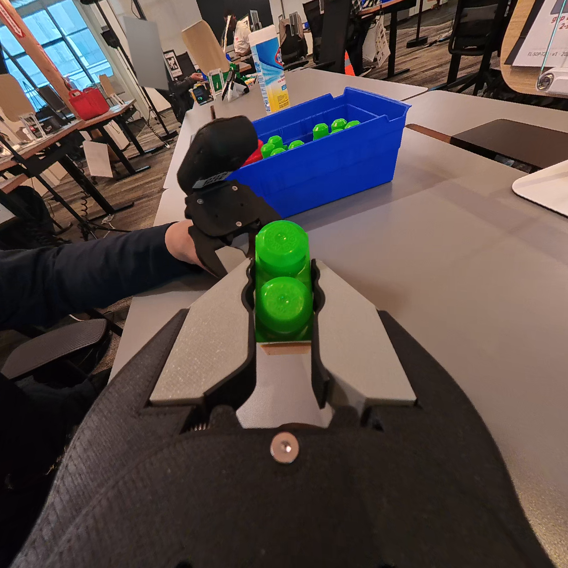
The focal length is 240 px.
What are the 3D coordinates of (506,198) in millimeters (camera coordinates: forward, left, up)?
(299, -279, 108)

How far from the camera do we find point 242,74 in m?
3.033

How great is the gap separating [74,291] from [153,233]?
153 mm

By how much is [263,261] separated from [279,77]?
89.5 cm

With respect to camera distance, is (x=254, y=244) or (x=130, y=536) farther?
(x=254, y=244)

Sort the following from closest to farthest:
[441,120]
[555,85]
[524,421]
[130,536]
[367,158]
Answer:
[130,536]
[524,421]
[555,85]
[367,158]
[441,120]

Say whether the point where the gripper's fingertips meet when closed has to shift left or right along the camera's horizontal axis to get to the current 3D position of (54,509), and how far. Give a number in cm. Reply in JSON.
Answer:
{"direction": "left", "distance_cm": 4.2}

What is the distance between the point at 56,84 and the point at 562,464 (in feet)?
18.721

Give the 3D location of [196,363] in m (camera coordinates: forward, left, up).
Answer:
(0.072, 0.026, -0.024)

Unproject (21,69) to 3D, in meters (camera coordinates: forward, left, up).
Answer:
(3.741, 4.127, 3.374)

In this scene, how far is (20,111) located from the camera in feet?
5.550

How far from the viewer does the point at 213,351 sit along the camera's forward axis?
7.6cm

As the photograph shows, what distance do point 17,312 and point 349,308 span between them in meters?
0.483

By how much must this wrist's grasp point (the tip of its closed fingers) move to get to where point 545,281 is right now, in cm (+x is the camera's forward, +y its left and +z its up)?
(6.6, -24.0, -1.3)

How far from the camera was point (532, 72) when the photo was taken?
0.230 m

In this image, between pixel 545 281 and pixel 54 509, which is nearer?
pixel 54 509

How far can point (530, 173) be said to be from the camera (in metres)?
0.312

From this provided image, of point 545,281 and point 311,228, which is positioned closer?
point 545,281

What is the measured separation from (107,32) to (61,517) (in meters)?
6.315

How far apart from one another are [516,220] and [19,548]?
67.9 cm

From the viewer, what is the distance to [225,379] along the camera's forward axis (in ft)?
0.221

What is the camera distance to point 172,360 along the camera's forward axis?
0.239 feet

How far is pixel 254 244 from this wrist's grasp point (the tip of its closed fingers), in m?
0.123

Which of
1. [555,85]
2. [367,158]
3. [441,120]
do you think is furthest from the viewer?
[441,120]

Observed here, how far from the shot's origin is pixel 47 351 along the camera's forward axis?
49.5 cm

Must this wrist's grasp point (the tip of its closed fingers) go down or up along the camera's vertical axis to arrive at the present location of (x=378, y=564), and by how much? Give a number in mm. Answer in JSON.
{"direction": "down", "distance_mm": 57}

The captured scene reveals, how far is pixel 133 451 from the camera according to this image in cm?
5.2
